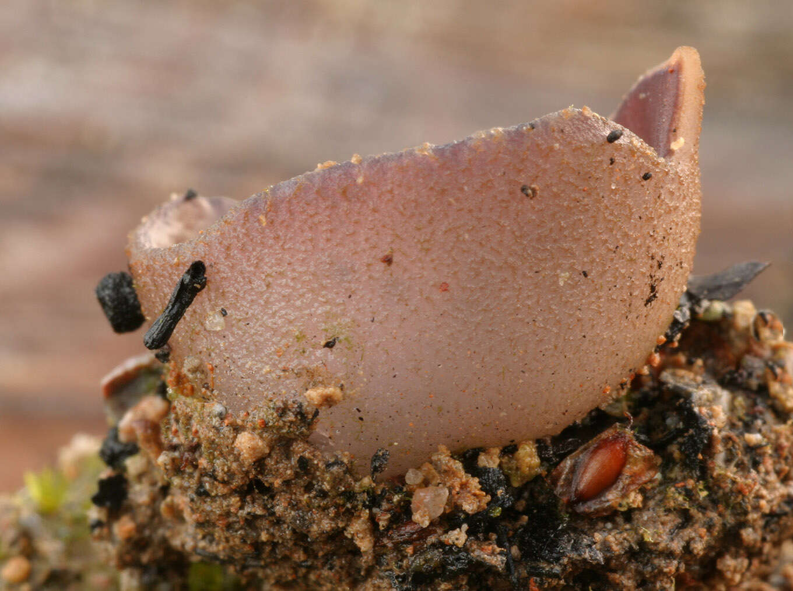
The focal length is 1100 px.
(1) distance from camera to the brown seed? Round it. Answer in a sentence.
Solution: From the viewpoint of this photo, the brown seed is 3 centimetres away.
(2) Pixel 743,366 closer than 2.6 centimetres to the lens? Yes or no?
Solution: no
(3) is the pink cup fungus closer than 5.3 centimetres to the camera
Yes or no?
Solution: yes
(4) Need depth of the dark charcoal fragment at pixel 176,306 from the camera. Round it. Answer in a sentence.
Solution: The depth of the dark charcoal fragment at pixel 176,306 is 3 centimetres.
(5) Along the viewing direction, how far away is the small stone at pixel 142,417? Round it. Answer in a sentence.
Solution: The small stone at pixel 142,417 is at a depth of 4 centimetres.
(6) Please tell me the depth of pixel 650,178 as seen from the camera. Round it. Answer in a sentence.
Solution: Pixel 650,178 sits 3 centimetres from the camera.
